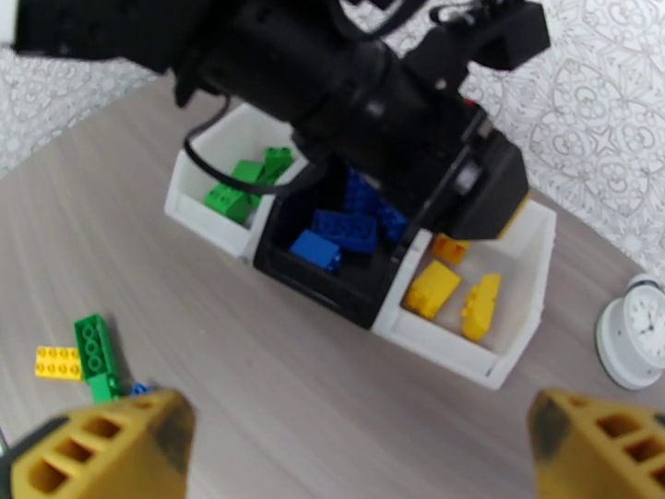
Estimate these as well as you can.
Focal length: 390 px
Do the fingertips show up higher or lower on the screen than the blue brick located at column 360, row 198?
Lower
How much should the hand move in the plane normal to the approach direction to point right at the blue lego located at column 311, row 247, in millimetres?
Left by 52 millimetres; down by 90 millimetres
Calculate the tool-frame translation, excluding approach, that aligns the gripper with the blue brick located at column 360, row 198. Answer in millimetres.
Left by 8 millimetres; down by 67 millimetres
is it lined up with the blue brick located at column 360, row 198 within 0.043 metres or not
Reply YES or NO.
NO
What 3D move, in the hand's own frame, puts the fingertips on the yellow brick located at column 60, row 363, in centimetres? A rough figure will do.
Left by 29 centimetres; down by 14 centimetres; forward by 11 centimetres
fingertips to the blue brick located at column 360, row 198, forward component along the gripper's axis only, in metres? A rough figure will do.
About 0.30 metres
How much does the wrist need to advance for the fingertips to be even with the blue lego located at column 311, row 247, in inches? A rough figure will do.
About 10 inches
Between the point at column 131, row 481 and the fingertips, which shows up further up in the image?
The fingertips
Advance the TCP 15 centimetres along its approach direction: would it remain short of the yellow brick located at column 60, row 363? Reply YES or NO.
NO
